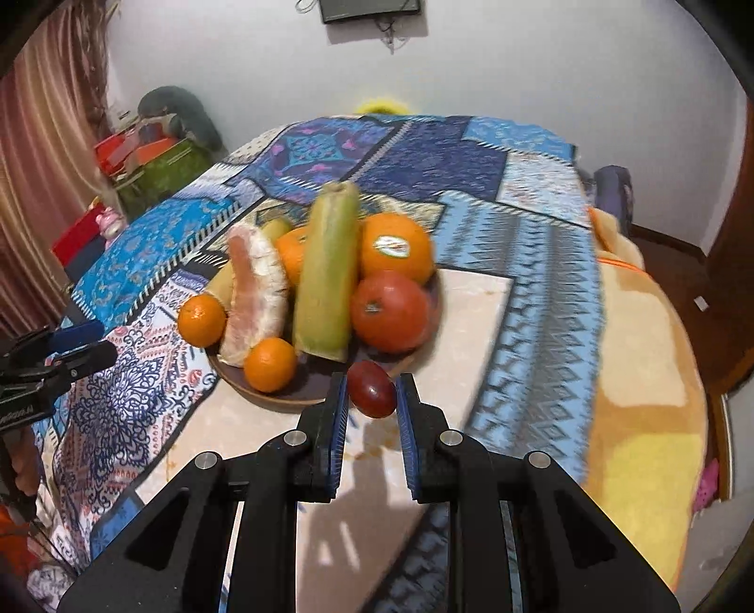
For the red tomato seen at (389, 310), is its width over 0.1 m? no
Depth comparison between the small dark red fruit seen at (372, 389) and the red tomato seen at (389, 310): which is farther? the red tomato
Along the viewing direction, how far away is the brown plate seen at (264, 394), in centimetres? 16.3 cm
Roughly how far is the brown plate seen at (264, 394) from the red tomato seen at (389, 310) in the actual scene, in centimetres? 8.9 cm
